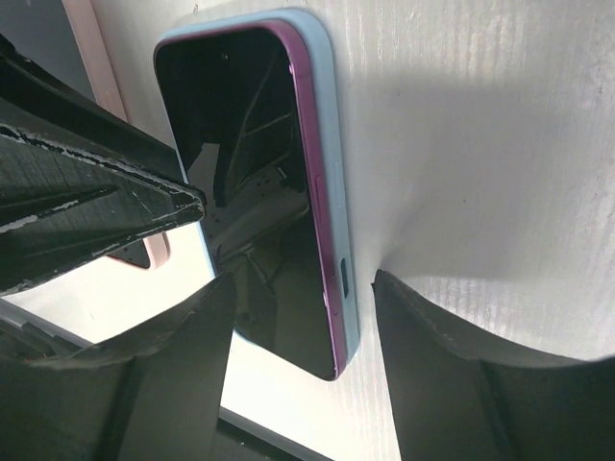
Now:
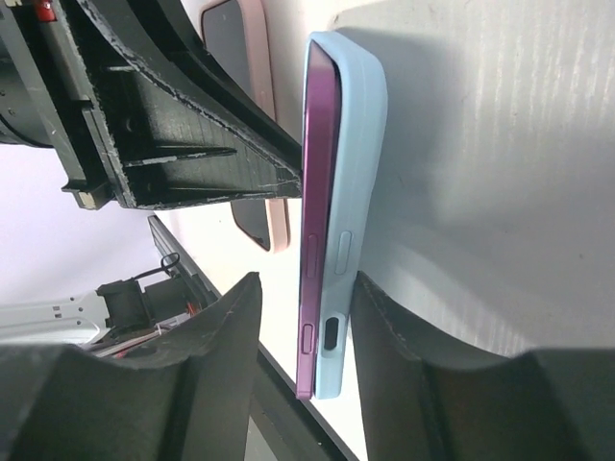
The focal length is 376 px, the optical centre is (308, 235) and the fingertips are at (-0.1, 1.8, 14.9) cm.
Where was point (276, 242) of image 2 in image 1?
[156, 257]
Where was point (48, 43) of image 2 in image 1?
out of view
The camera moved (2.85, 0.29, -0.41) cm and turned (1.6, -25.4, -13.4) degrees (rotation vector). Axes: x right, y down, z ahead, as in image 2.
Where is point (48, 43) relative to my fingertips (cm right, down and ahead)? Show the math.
Match in image 1: out of view, so can't triangulate
Estimated depth ~ 13.9 cm
Right of the camera = (x - centre x) * depth / focal length = (48 - 308) * 13.9 / 376 = -9.6 cm
Down from the camera = (y - centre y) * depth / focal length = (43 - 235) * 13.9 / 376 = -7.1 cm
Offset = (right, down, depth) - fingertips = (-9.6, -7.1, 13.9) - (-0.1, 1.8, 14.9) = (-9.5, -8.9, -1.0) cm
Between the fingers? no
